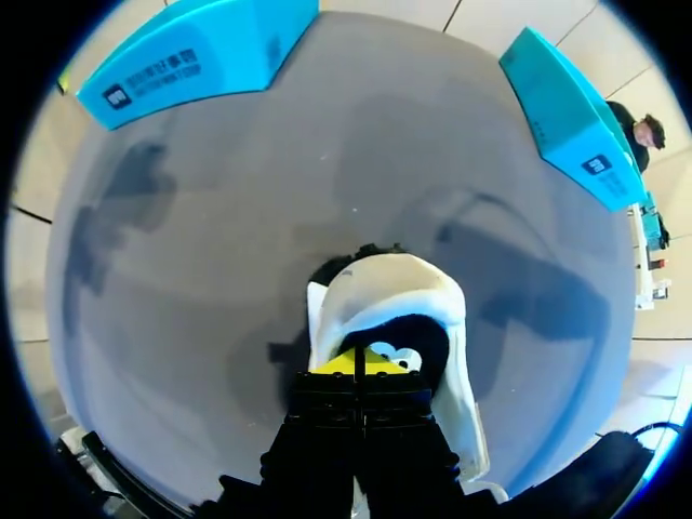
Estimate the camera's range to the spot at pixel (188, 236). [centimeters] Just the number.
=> 17.0
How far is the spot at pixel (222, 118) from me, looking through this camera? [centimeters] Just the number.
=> 18.6
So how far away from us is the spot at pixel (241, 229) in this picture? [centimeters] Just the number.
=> 17.9
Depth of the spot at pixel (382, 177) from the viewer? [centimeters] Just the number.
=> 20.2
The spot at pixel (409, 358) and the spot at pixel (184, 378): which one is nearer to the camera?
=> spot at pixel (409, 358)
